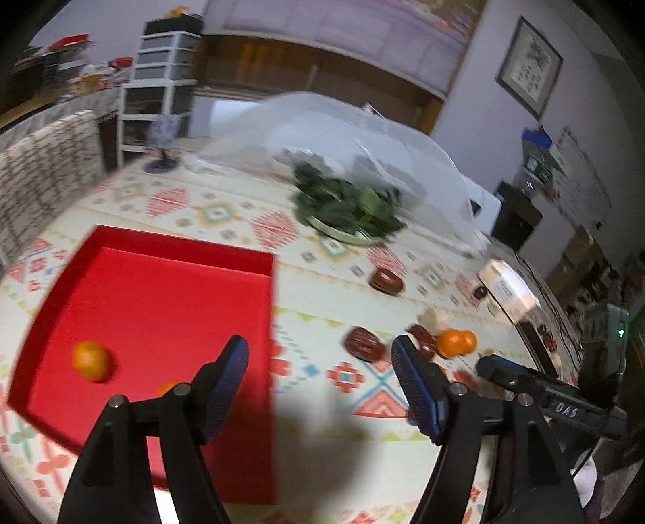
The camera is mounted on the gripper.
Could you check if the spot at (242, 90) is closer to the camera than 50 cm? nope
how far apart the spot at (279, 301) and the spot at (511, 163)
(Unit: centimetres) about 190.7 cm
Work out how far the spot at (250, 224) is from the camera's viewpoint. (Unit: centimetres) about 34.7 cm
